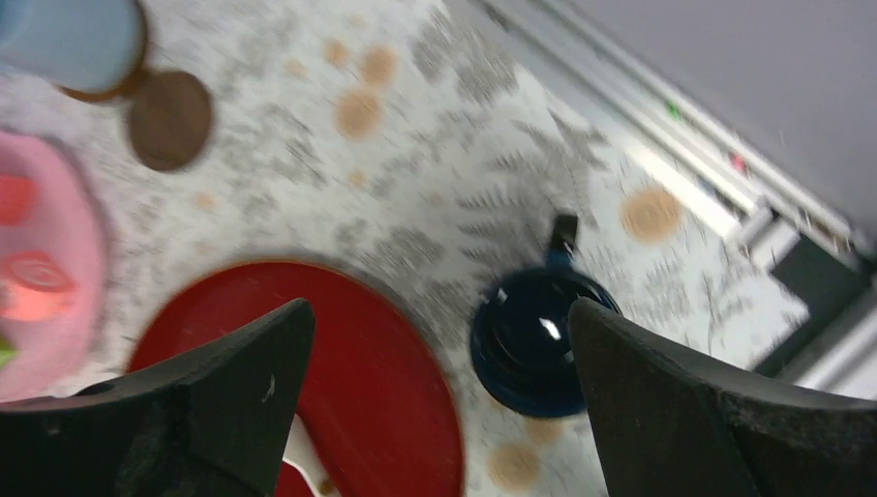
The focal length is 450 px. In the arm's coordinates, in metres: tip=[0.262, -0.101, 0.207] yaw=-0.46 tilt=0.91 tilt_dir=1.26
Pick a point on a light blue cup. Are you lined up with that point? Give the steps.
Light blue cup: at (71, 40)
Going straight down, the gripper lands at: (493, 283)
Error right in the picture ~ -0.315 m
Error up in the picture ~ 0.189 m
Picture right, in the arm's axes = (cos(yaw), sin(yaw)) = (cos(-0.46), sin(-0.46)) = (0.896, -0.444)
Picture up, in the arm's axes = (-sin(yaw), cos(yaw)) = (0.444, 0.896)
Move = error right * picture right + error up * picture up = -0.315 * (0.896, -0.444) + 0.189 * (0.444, 0.896) = (-0.198, 0.309) m
Target = tip + move = (0.262, -0.101) + (-0.198, 0.309) = (0.064, 0.208) m
Length of the move = sqrt((-0.198)**2 + 0.309**2) = 0.367 m
Lined up (within 0.02 m)? 0.367 >= 0.02, so no
